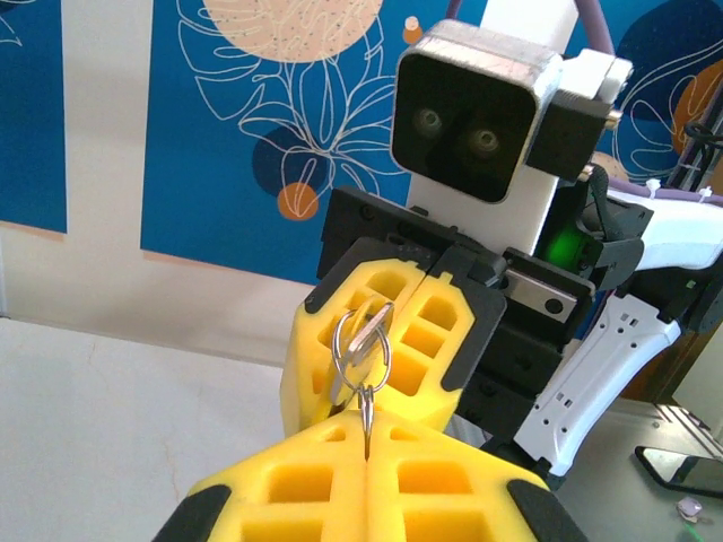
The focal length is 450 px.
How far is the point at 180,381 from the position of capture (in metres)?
0.636

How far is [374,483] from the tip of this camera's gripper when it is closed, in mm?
30

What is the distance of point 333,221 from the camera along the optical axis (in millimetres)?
170

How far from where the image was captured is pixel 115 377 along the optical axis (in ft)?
2.014

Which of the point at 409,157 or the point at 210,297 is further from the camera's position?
the point at 210,297

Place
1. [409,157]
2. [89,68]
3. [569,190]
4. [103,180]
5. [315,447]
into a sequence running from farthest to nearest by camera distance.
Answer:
1. [103,180]
2. [89,68]
3. [569,190]
4. [409,157]
5. [315,447]

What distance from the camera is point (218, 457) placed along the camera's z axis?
1.765ft

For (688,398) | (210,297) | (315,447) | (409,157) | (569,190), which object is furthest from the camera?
(688,398)

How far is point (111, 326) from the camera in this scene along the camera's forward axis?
748 mm

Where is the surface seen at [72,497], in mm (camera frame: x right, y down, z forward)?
(-299, 235, 454)

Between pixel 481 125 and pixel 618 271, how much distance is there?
0.184 m

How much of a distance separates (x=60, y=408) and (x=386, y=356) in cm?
60.0

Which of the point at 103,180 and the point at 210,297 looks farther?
the point at 210,297

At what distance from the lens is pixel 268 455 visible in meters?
0.072

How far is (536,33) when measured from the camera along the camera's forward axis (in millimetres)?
589

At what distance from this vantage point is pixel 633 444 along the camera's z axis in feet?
2.480

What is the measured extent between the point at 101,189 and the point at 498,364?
67.6cm

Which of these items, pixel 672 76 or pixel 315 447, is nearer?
pixel 315 447

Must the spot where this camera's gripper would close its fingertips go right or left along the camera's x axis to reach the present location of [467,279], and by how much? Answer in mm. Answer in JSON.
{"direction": "right", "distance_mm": 31}

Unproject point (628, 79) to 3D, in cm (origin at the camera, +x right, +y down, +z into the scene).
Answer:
(37.4, -26.8, 61.7)

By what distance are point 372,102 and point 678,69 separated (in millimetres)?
430

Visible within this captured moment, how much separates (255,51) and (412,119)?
0.540 m

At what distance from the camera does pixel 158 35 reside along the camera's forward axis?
0.575m

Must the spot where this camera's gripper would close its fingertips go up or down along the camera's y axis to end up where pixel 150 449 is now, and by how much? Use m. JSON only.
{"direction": "down", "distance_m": 0.179}

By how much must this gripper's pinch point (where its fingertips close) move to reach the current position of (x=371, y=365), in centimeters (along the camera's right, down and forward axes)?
(0.1, -1.1, 1.9)

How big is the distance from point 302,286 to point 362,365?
2.067ft

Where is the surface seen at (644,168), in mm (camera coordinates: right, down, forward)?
(430, -155, 671)
